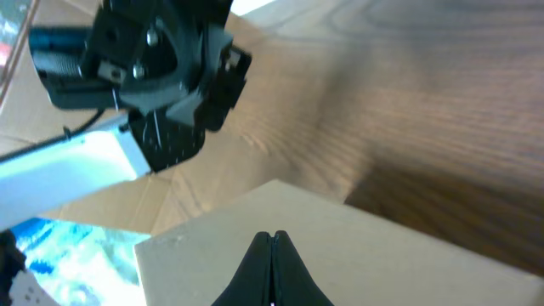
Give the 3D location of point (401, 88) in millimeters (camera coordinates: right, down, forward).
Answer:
(144, -69, 300)

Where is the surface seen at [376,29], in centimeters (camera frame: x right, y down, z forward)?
(14.0, -16.0, 35.8)

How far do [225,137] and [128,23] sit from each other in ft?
1.65

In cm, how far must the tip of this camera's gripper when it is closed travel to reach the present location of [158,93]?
9.0

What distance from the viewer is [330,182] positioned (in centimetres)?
34.4

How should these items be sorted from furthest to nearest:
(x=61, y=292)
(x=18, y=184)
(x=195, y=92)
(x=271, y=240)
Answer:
(x=61, y=292) → (x=18, y=184) → (x=195, y=92) → (x=271, y=240)

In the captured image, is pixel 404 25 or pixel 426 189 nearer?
pixel 426 189

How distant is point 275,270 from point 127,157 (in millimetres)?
235

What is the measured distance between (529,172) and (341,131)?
190 mm

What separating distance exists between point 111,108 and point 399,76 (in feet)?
0.97

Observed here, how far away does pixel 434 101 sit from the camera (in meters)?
0.26

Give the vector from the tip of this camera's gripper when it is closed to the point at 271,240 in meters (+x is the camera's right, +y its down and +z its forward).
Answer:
(0.001, -0.007, -0.009)

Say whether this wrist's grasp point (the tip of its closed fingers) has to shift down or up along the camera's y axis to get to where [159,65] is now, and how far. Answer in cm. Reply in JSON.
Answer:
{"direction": "up", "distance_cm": 8.5}

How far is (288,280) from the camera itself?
6.3cm

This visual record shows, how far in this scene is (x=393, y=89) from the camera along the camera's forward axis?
0.31 meters

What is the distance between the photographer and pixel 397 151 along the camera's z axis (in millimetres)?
280

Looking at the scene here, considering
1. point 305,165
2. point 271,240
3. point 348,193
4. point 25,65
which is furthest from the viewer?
point 25,65

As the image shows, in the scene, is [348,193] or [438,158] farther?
[348,193]

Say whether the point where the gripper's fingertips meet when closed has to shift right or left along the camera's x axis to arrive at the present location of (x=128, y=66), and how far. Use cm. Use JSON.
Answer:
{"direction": "left", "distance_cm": 8.3}

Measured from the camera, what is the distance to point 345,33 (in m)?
0.41

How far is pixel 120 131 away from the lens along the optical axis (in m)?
0.25

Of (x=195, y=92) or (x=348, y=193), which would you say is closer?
(x=195, y=92)

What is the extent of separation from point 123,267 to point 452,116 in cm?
99.5

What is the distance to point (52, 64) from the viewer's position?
21.3 cm

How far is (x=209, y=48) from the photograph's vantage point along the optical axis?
0.15 m

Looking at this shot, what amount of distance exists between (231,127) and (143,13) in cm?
49.3

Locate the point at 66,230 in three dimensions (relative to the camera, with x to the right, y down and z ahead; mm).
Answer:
(-599, 233, 806)
